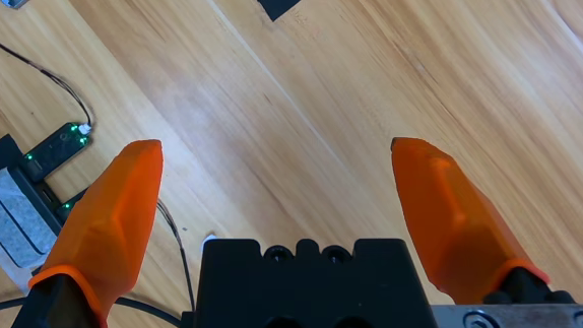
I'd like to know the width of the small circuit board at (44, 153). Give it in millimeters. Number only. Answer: 23
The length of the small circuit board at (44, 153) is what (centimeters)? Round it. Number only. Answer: 6
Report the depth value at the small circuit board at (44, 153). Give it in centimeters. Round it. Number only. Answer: 32
